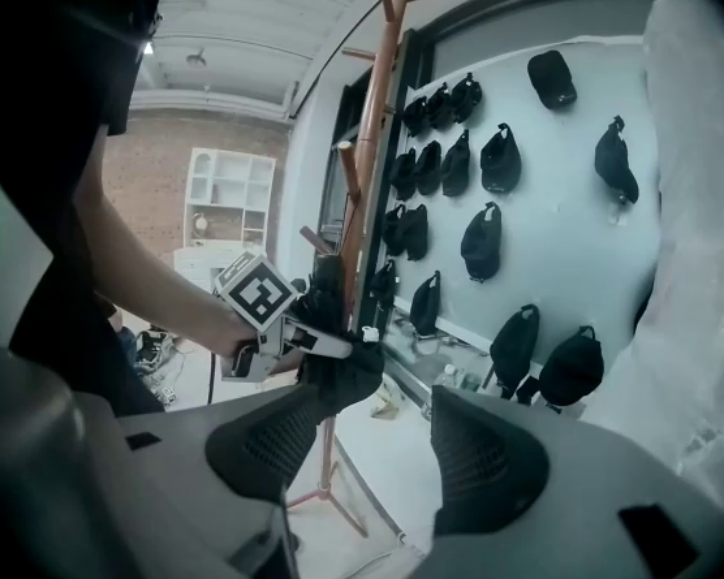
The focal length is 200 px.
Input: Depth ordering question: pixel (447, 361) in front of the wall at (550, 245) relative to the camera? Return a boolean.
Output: false
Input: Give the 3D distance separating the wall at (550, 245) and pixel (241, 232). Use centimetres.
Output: 283.4 centimetres
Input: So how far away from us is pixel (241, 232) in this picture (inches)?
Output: 88.7 inches
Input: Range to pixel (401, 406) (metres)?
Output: 0.805 metres
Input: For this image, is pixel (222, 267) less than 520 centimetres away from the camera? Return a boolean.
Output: true
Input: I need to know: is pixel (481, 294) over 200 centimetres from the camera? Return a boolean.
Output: false
